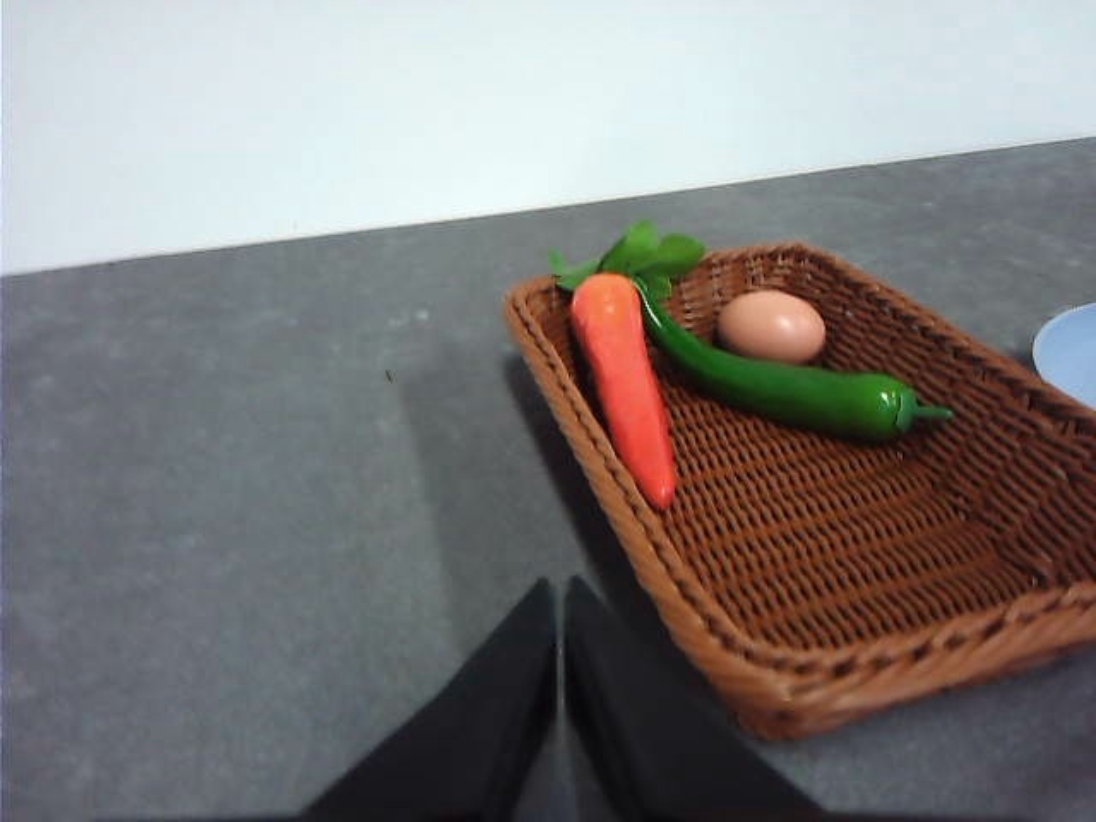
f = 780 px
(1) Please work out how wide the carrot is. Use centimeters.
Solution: 3.0 centimetres
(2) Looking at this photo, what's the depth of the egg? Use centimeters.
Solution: 42.1 centimetres
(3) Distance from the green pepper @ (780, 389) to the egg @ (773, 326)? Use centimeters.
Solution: 5.3 centimetres
